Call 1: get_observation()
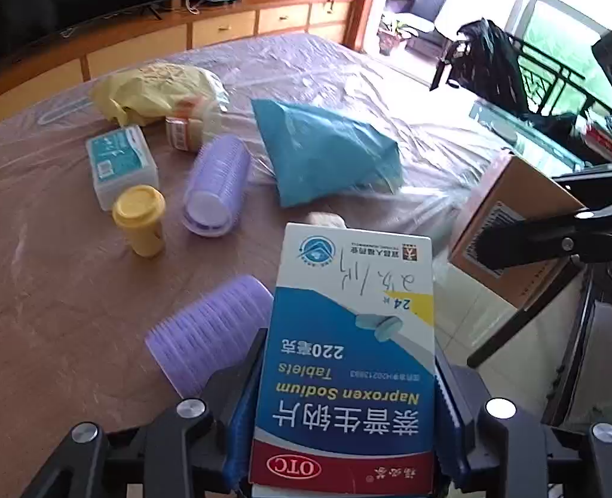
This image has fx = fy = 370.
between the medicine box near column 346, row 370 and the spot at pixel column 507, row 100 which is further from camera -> spot at pixel column 507, row 100
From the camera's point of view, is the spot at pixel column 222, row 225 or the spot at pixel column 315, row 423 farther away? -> spot at pixel column 222, row 225
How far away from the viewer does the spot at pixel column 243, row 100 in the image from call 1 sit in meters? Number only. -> 0.418
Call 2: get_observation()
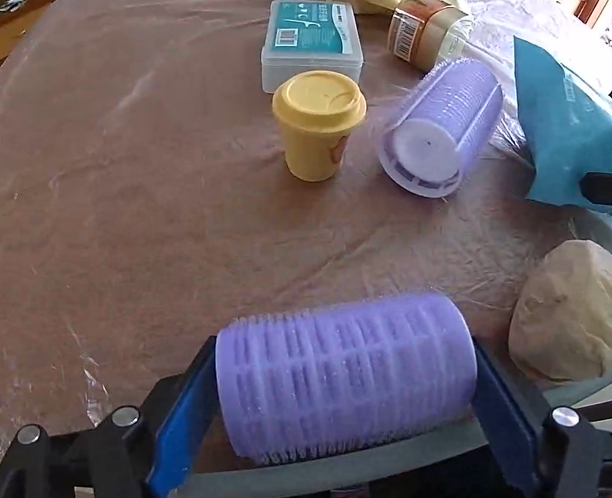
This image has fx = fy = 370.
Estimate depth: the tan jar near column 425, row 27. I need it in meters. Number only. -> 0.179
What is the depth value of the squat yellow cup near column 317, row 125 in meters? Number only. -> 0.127
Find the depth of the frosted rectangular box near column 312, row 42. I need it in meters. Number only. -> 0.177
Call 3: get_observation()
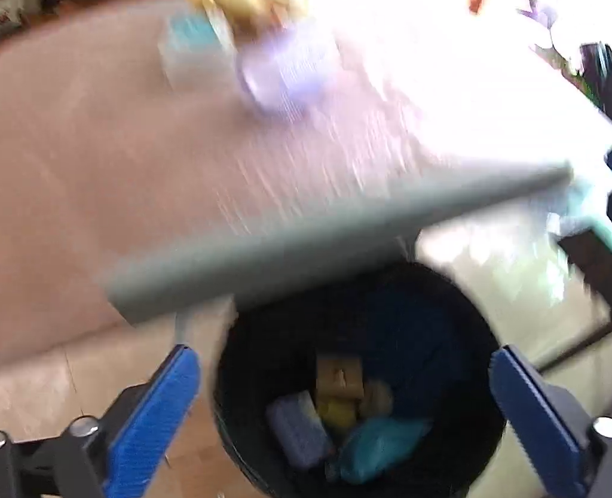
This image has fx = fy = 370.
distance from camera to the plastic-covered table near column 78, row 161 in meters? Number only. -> 0.196
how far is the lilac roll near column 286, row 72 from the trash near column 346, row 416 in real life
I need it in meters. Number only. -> 0.362
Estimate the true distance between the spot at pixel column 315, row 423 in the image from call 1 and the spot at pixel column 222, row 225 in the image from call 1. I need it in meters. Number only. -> 0.193
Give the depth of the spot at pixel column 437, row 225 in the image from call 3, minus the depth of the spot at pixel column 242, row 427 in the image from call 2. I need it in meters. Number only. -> 0.121
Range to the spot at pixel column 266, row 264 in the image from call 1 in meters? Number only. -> 0.267
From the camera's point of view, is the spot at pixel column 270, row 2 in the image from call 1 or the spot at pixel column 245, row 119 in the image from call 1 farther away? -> spot at pixel column 270, row 2 in the image from call 1
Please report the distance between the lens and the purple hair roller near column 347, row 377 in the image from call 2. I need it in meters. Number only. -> 0.087
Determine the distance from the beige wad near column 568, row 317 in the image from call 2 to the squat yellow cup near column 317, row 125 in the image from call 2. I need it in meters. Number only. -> 0.108
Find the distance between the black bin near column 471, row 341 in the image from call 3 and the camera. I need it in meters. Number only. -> 0.286
